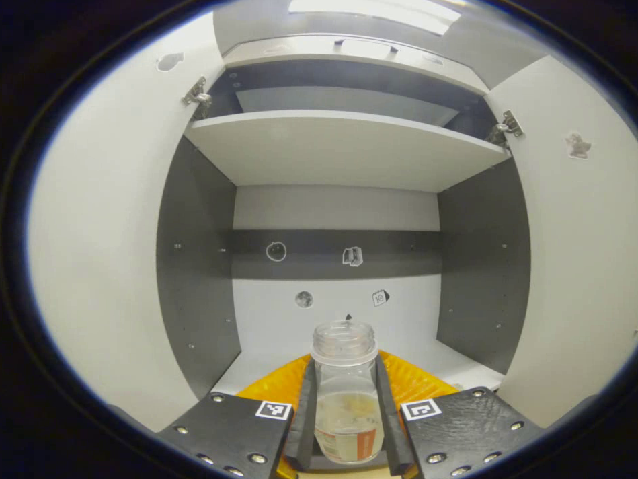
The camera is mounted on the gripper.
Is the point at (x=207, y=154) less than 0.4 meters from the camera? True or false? True
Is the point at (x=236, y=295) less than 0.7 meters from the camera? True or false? True
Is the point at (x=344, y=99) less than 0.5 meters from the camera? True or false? True
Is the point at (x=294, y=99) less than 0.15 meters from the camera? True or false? False
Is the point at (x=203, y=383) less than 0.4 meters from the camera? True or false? True
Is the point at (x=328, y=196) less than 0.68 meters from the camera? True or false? True
